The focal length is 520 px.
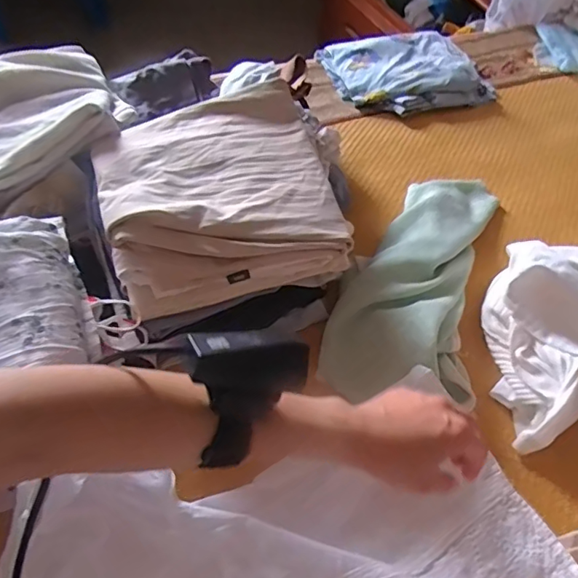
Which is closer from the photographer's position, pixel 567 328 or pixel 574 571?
pixel 574 571

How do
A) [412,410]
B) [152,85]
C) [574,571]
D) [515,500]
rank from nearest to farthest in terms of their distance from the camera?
[412,410], [574,571], [515,500], [152,85]

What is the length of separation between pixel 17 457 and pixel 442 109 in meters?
0.80

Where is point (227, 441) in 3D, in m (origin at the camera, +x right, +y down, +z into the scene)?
(-0.036, 0.090, 0.309)

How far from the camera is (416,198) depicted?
0.69 m

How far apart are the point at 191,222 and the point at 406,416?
25.1 cm

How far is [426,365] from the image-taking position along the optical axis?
1.662 feet

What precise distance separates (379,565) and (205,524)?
142 millimetres

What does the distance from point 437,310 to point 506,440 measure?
0.14 meters

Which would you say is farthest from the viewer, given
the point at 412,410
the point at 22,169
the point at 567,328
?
the point at 22,169

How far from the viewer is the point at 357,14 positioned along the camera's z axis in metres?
1.66

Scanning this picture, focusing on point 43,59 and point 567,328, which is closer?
point 567,328

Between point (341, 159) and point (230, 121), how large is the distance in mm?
214

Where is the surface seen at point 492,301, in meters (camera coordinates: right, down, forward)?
(0.225, 0.014, 0.571)

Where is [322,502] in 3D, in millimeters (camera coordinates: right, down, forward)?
(29, 186, 451)

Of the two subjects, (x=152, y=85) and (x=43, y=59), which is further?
(x=152, y=85)

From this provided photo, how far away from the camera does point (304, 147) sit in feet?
1.85

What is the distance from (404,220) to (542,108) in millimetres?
412

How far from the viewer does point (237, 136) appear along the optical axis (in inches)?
22.30

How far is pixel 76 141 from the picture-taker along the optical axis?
58.1 cm

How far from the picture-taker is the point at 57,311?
431 mm

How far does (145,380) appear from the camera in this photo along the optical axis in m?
0.29

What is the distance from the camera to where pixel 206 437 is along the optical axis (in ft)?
0.99
